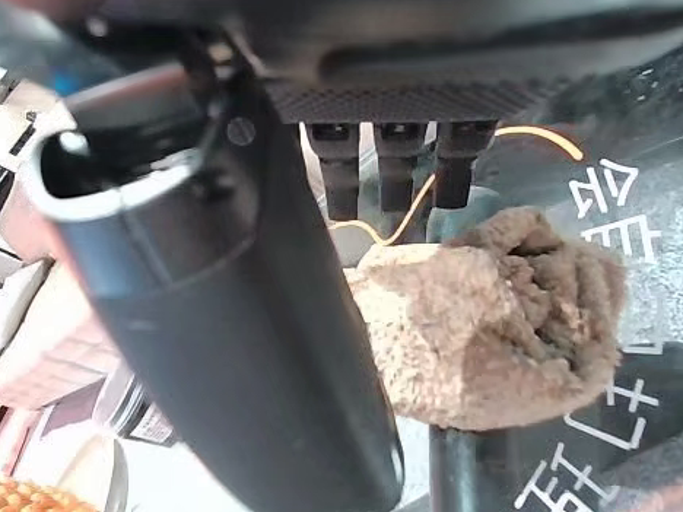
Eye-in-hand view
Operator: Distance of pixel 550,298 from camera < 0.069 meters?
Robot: no
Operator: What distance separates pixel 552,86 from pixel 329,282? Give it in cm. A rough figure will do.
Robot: Roughly 4 centimeters in a straight line.
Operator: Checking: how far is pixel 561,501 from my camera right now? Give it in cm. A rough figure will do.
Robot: Close to 14 centimeters.
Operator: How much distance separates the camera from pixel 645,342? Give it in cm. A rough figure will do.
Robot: Approximately 14 centimeters.
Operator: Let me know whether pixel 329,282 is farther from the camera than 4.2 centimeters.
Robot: yes
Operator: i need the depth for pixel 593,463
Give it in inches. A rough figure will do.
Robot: Maybe 5 inches.
